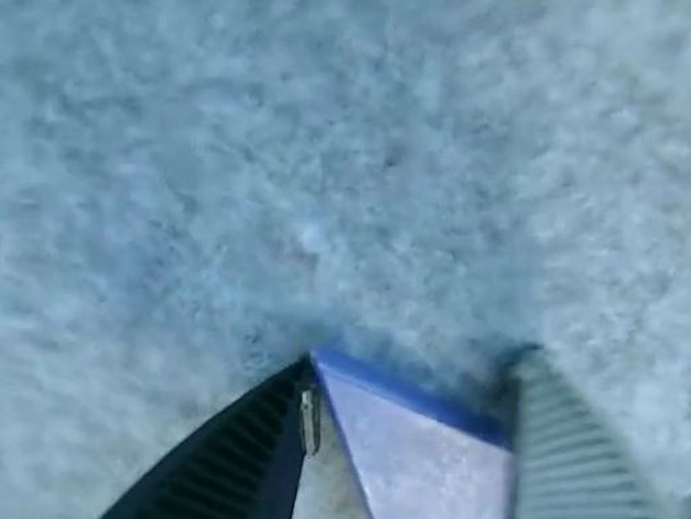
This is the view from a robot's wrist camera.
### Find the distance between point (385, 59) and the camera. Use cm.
10.2 cm.

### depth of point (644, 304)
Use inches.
4.6 in.

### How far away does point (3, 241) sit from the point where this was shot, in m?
0.107 m.

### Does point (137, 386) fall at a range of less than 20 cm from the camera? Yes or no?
Yes.

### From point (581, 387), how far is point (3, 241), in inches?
4.4 in.

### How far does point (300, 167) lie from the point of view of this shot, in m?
0.106 m.

